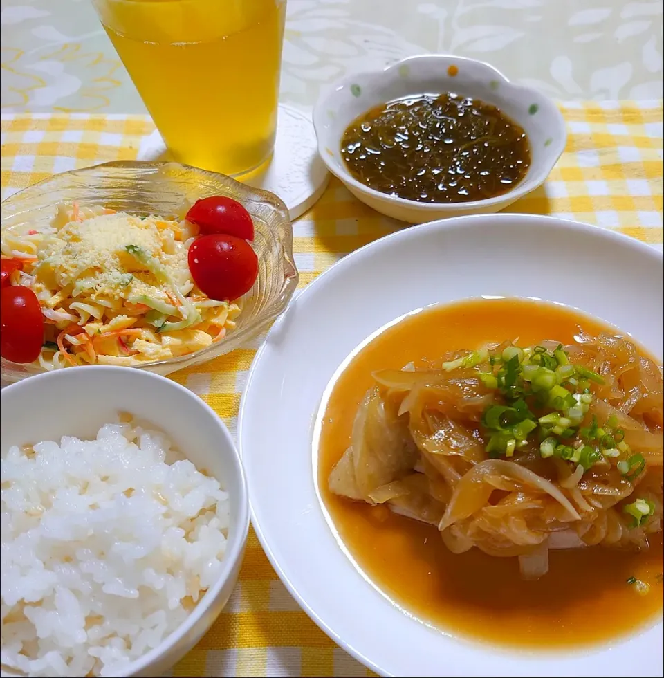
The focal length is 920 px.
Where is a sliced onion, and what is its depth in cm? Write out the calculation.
Location: (483, 490)
Opposite edges: (452, 495), (552, 483)
Size in pixels = √((552 − 452)² + (495 − 483)²) = 101 px
Physical size ≈ 3.6 cm
Depth = focal length × physical size ÷ size in pixels = 920 × 3.6 ÷ 101 = 32.8 cm
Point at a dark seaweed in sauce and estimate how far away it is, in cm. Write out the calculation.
Location: (436, 149)
Opposite edges: (341, 144), (529, 153)
Size in pixels = √((529 − 341)² + (153 − 144)²) = 188 px
Physical size ≈ 9.0 cm
Depth = focal length × physical size ÷ size in pixels = 920 × 9.0 ÷ 188 = 44.0 cm
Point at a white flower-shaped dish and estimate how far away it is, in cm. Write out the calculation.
Location: (438, 81)
Opposite edges: (313, 120), (564, 131)
Size in pixels = √((564 − 313)² + (131 − 120)²) = 251 px
Physical size ≈ 12.2 cm
Depth = focal length × physical size ÷ size in pixels = 920 × 12.2 ÷ 251 = 44.7 cm
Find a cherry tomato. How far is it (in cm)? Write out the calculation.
Location: (223, 266)
Opposite edges: (191, 244), (252, 286)
Size in pixels = √((252 − 191)² + (286 − 244)²) = 74 px
Physical size ≈ 3.1 cm
Depth = focal length × physical size ÷ size in pixels = 920 × 3.1 ÷ 74 = 38.5 cm
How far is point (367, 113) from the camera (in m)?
0.46
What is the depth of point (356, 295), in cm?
39.6
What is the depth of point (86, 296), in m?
0.38
